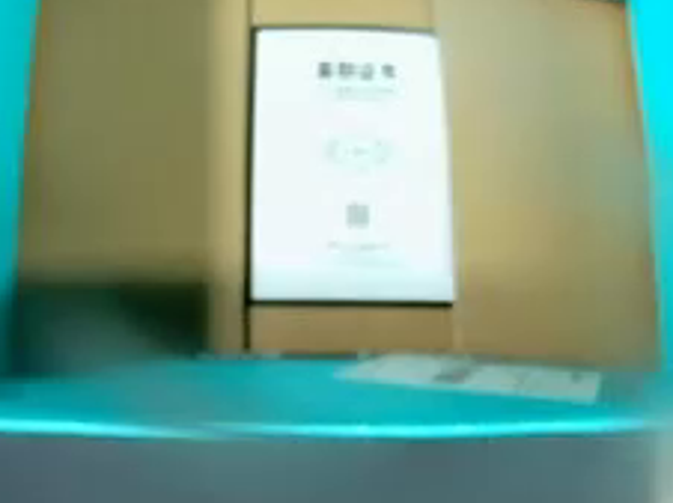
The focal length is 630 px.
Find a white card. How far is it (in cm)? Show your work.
Location: (352, 227)
Edges: (254, 165), (448, 165)
Apparent size = 448 - 254 = 194 px
Real size: about 11.0 cm
Distance from the camera = focal length * real size / apparent size = 630 * 11.0 / 194 = 35.7 cm
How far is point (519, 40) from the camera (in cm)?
34.2
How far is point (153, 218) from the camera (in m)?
0.344
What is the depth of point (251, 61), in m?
0.344
